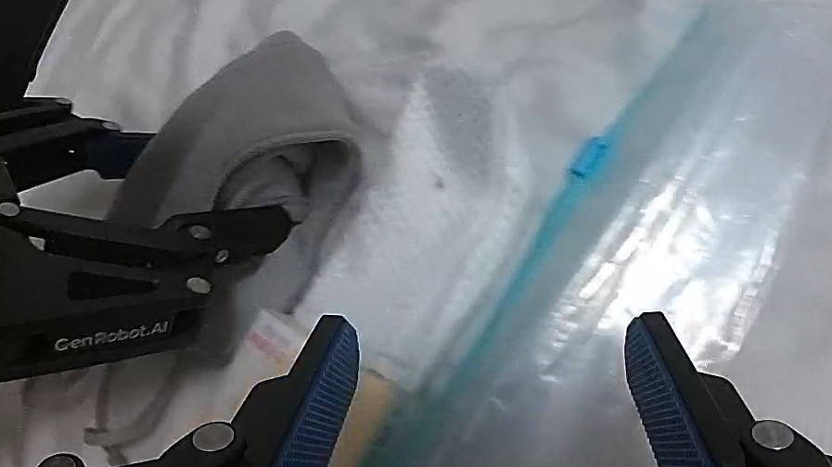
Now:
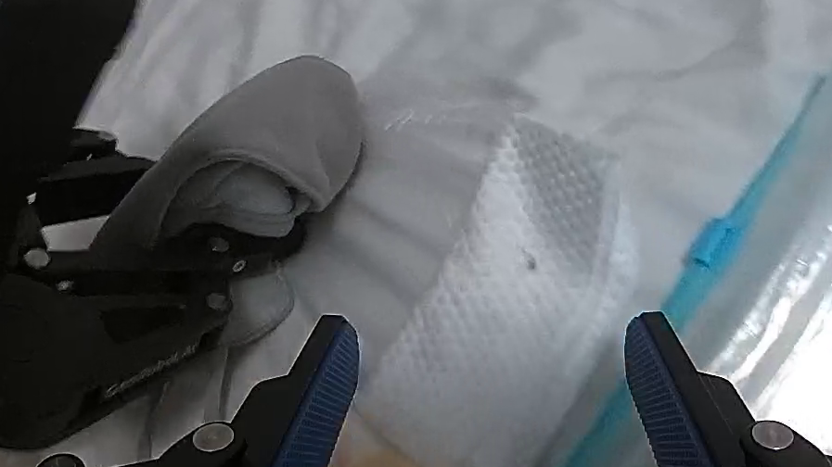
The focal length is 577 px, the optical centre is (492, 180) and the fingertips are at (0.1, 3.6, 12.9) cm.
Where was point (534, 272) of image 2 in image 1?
[441, 190]
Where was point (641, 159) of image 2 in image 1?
[531, 93]
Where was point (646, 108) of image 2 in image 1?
[538, 53]
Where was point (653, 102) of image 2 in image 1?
[543, 48]
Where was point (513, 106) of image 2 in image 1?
[423, 56]
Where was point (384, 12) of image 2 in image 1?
out of view
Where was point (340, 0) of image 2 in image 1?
out of view
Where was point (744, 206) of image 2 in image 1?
[620, 126]
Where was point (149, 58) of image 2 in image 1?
[104, 39]
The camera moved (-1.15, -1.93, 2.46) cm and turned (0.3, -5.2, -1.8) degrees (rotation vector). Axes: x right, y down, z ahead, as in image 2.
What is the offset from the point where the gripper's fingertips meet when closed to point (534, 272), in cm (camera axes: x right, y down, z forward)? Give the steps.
Match in image 1: (441, 190)
Lens distortion: small
Corrected for the turn = (441, 190) rotated by (-0.3, 5.2, 1.8) degrees = (493, 192)
Disparity in y = 192 - 272 = -80 px
Pixels from centre = 192 - 180 = 12 px
Depth = (focal length * move down - pixels from centre * move ahead) / disparity = (577 * (-1.93) - 12 * 2.46) / (-80) = (-1113.61 - 29.52) / (-80) = -1143.13 / (-80) = 14.3 cm
Right of the camera = (x - centre x) * depth / focal length = (534 - 492) * 14.3 / 577 = 1.0 cm
Down from the camera = (y - centre y) * depth / focal length = (272 - 180) * 14.3 / 577 = 2.3 cm
From the fingertips = (right, down, depth) - fingertips = (1.0, 2.3, 14.3) - (0.1, 3.6, 12.9) = (0.9, -1.3, 1.4) cm
If I closed now, would that point be between the fingertips? no
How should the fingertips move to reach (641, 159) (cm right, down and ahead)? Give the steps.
Match in image 1: (531, 93)
Lens distortion: small
Corrected for the turn = (531, 93) rotated by (-0.3, 5.2, 1.8) degrees = (587, 97)
Disparity in y = 97 - 159 = -62 px
Pixels from centre = 97 - 180 = -83 px
Depth = (focal length * move down - pixels from centre * move ahead) / disparity = (577 * (-1.93) - (-83) * 2.46) / (-62) = (-1113.61 - (-204.18)) / (-62) = -909.43 / (-62) = 14.7 cm
Right of the camera = (x - centre x) * depth / focal length = (641 - 492) * 14.7 / 577 = 3.8 cm
Down from the camera = (y - centre y) * depth / focal length = (159 - 180) * 14.7 / 577 = -0.5 cm
From the fingertips = (right, down, depth) - fingertips = (3.8, -0.5, 14.7) - (0.1, 3.6, 12.9) = (3.7, -4.1, 1.8) cm
If I closed now, would that point be between the fingertips? no
